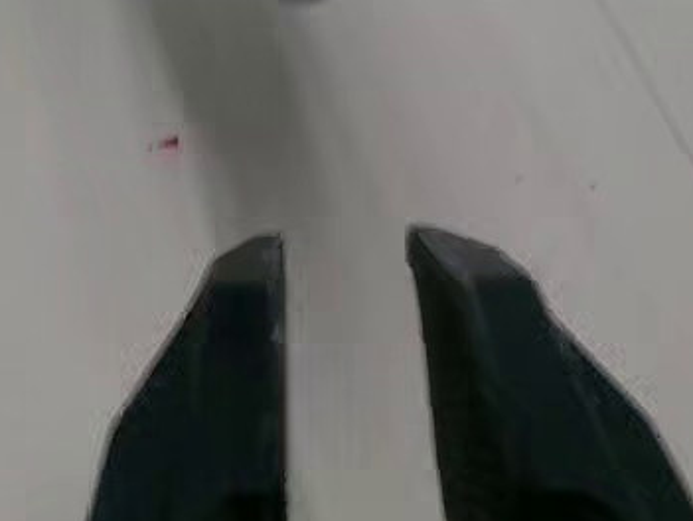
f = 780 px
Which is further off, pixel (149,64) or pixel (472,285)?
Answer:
pixel (149,64)
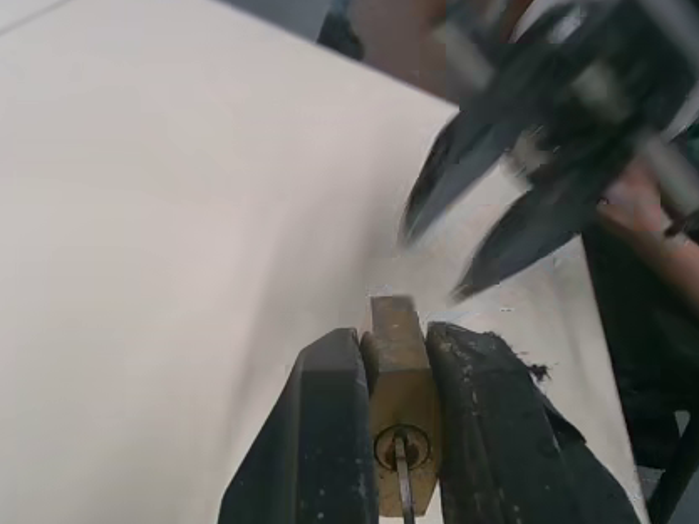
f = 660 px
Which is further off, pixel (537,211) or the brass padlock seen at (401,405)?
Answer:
pixel (537,211)
